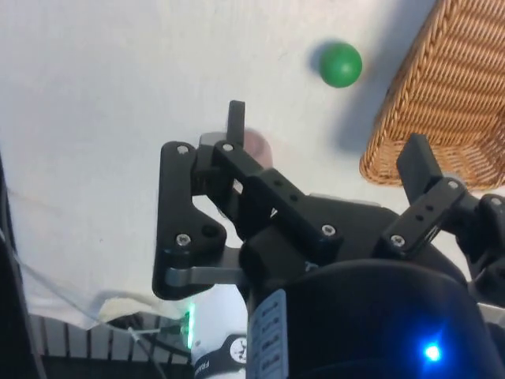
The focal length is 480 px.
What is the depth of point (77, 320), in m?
0.862
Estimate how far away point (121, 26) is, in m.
0.479
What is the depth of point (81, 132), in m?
0.571
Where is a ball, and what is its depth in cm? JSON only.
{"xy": [340, 65], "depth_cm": 47.6}
